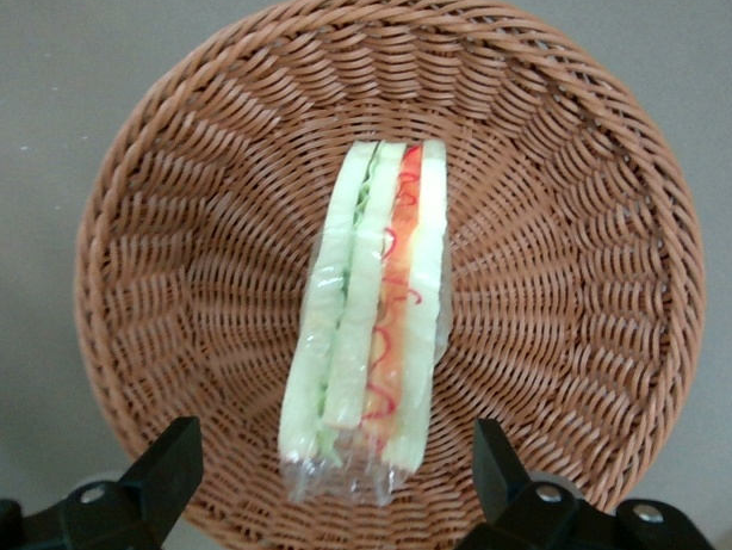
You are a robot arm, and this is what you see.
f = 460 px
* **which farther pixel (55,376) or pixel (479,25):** Pixel (55,376).
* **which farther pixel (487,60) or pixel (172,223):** Pixel (172,223).
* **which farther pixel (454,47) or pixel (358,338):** Pixel (454,47).
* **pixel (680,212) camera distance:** 195 millimeters.
